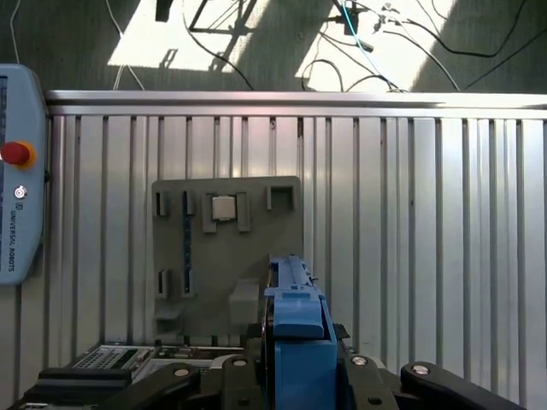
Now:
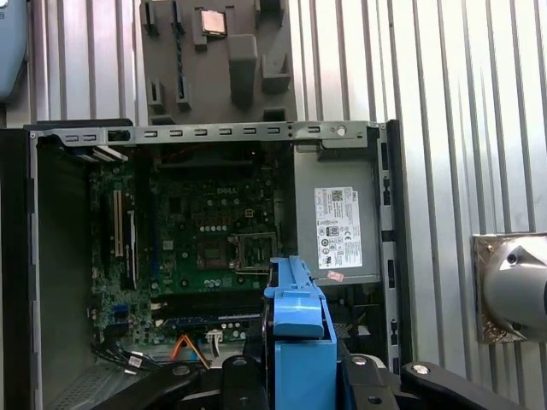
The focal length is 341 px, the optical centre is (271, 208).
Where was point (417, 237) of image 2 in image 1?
out of view
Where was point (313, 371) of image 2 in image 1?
moved
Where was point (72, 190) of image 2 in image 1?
hidden
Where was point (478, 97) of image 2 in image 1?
[501, 284]
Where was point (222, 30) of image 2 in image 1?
[233, 215]
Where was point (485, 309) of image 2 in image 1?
out of view
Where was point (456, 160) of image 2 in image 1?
[472, 351]
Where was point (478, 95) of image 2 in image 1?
[501, 281]
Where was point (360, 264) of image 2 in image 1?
out of view
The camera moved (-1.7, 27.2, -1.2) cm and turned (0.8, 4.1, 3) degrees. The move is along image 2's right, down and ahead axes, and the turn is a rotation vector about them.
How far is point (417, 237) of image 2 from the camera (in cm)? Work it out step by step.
In image 1: out of view, so can't triangulate
Depth by eye ≈ 50.2 cm
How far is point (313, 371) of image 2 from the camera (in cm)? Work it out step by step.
In image 1: it moved, so can't triangulate
Depth by eye ≈ 11.6 cm
